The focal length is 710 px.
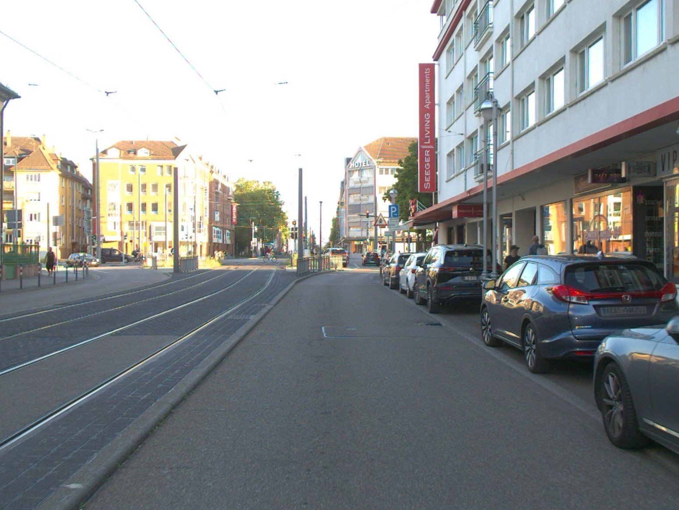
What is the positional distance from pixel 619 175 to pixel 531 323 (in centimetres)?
789

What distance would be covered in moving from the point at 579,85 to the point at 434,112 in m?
23.9

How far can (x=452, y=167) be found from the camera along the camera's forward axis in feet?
132

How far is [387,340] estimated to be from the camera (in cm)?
1247

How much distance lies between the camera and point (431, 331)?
543 inches

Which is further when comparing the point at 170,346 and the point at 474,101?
the point at 474,101

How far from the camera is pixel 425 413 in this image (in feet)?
22.5

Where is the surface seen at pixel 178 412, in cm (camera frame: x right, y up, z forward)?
(-152, -142, 670)

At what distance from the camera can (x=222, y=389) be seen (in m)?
7.93

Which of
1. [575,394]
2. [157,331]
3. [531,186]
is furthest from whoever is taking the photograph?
[531,186]

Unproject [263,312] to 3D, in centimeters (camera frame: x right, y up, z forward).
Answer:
(-183, -132, 1703)

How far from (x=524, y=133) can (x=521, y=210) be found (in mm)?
2748

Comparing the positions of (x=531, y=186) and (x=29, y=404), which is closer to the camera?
(x=29, y=404)

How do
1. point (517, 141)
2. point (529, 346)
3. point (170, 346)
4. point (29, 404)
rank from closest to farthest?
point (29, 404) → point (529, 346) → point (170, 346) → point (517, 141)

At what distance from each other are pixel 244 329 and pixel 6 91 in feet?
89.4

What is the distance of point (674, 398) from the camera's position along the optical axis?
4.90 meters

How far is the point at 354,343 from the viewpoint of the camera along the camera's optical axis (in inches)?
475

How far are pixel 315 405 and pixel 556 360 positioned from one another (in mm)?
3341

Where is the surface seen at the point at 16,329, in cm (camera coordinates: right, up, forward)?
(-614, -136, 1352)

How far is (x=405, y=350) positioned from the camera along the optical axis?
11.3 meters

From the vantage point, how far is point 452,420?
6596mm

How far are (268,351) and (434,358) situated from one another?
2.56m

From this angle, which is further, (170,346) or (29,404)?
(170,346)
